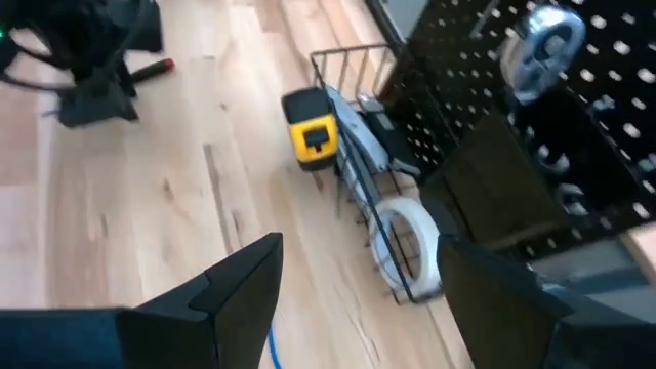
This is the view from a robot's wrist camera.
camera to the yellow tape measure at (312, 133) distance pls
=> 337 millimetres
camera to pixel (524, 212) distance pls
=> 219 millimetres
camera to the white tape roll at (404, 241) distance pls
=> 412 millimetres
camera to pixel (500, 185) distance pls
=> 235 millimetres
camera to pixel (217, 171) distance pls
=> 422 millimetres
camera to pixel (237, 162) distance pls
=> 435 millimetres
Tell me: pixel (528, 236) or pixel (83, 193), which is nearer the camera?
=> Pixel (528, 236)
